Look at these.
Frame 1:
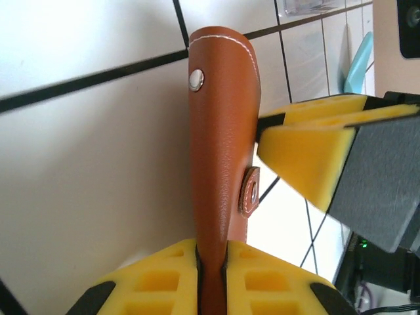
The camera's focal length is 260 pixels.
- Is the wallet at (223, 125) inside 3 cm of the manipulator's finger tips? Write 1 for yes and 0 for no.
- 0
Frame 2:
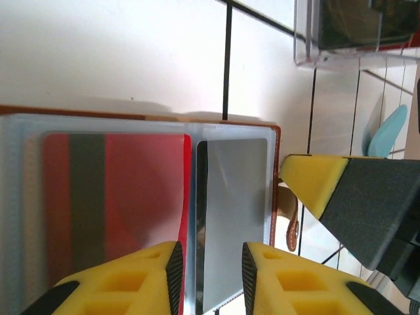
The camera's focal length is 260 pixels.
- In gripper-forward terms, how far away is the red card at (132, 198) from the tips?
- 1.2 cm forward.
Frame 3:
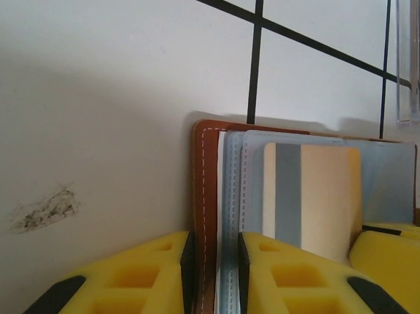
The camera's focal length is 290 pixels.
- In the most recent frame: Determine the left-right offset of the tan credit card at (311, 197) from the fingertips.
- 3.7 cm right, more or less.
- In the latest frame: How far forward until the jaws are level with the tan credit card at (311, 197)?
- 2.1 cm more.
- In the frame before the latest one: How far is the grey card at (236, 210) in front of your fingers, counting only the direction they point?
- The grey card at (236, 210) is 4.7 cm ahead.
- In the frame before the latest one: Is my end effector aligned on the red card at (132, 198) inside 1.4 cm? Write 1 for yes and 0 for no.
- 0
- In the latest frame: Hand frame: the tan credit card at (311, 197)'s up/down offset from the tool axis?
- Target offset 0.4 cm up.
